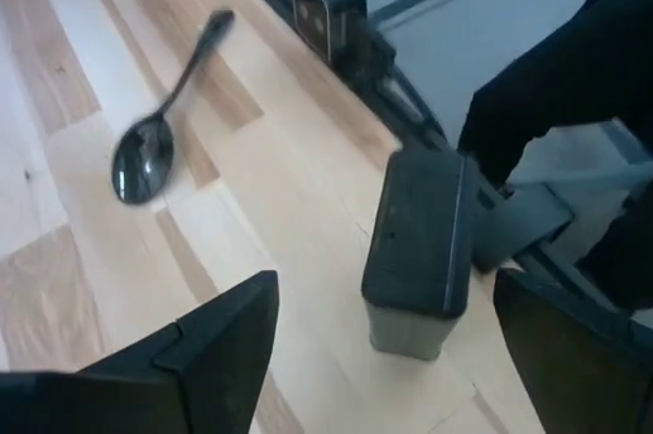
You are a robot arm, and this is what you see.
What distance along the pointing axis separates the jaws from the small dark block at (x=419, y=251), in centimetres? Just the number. 1.3
